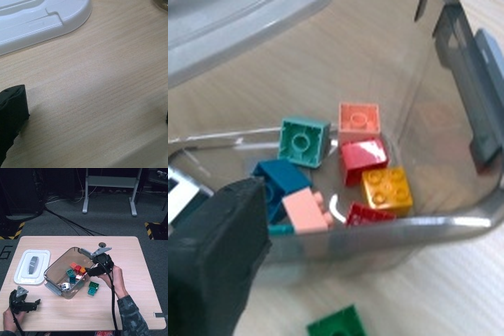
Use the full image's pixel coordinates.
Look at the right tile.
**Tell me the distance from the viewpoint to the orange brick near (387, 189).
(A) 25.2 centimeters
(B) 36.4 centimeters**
A

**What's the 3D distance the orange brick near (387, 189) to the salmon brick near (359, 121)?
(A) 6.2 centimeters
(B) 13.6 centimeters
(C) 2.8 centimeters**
A

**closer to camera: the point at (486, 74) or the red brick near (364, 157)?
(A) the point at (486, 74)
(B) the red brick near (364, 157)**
A

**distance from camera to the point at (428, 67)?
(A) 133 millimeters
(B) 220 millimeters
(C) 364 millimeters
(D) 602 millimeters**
B

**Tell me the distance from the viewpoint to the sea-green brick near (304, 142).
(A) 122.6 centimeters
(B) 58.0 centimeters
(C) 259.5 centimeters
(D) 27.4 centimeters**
D

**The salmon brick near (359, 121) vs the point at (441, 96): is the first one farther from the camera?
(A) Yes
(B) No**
A

